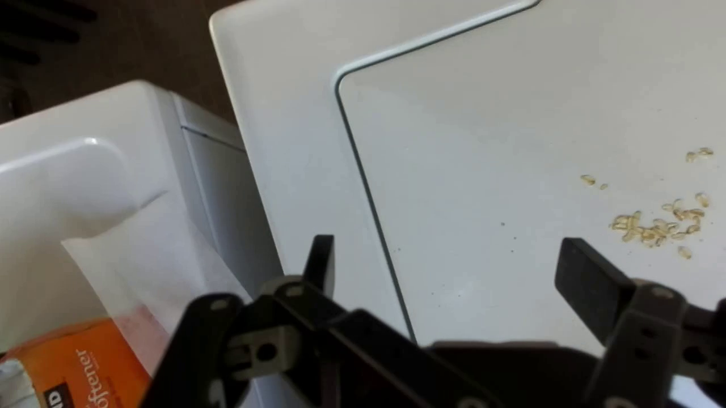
depth to the spot at pixel column 358, row 183 (m): 0.336
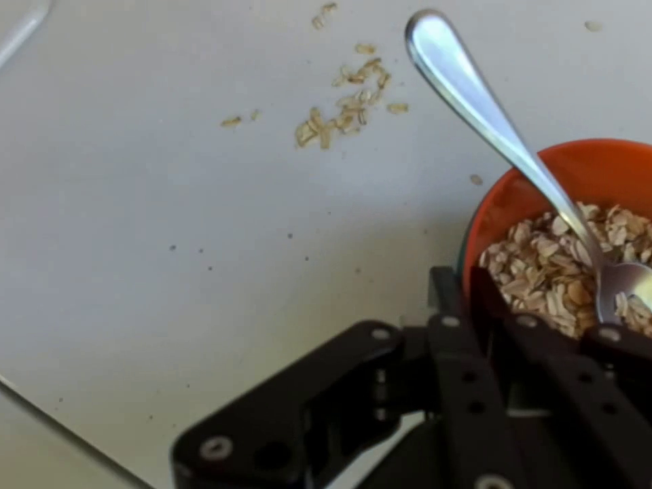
depth to the spot at pixel column 399, row 134 (m): 0.249
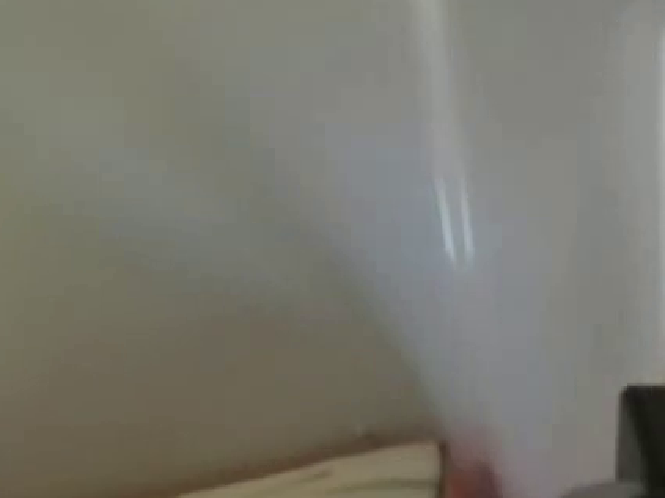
depth to the spot at pixel column 282, row 148 (m): 0.186
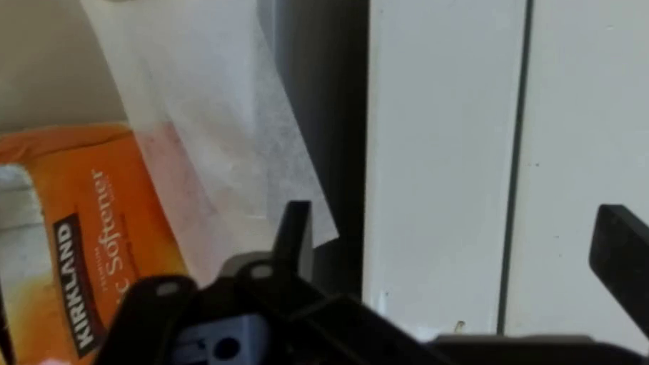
depth to the sheet located at column 205, row 83 (m): 0.291
